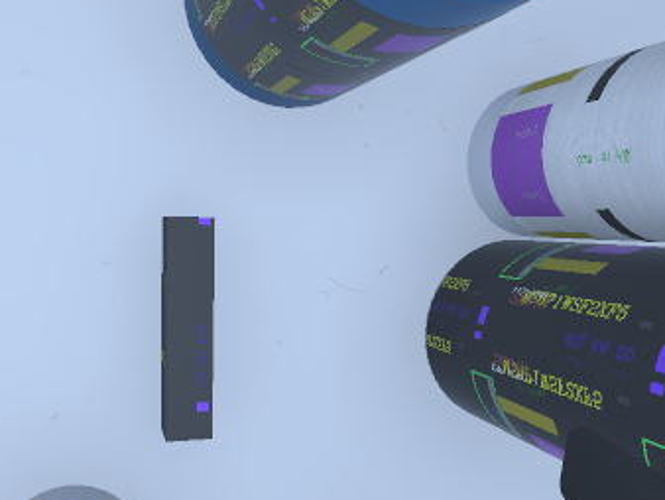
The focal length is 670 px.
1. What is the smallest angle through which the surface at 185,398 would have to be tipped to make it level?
0 degrees
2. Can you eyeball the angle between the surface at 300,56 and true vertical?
0 degrees
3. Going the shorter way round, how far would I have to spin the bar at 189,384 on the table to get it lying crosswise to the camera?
88 degrees
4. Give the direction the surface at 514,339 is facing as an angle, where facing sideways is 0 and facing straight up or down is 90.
0 degrees
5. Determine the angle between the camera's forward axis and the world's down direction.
20 degrees
